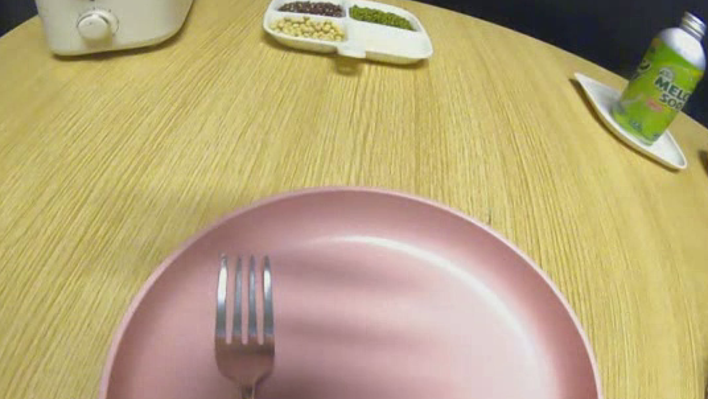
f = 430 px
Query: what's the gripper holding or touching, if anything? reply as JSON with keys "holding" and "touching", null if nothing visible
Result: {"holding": null, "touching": null}
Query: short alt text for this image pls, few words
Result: Tabletop with fork, plate, beans and drink
Query: At what distance from the camera does the pink plate located at (424, 340) appear? Tell me briefly.
Result: I'd estimate 18.8cm.
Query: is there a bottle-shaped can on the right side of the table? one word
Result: Yes
Query: Is the distance from the camera to point (427, 230) smaller than the distance from the camera to point (122, 386)?
Result: no
Query: How far is point (342, 375) from me, looking through this camera? Tell me briefly.
Result: Roughly 16.8cm.
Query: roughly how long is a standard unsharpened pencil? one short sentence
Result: A standard unsharpened pencil is about 19 cm long.
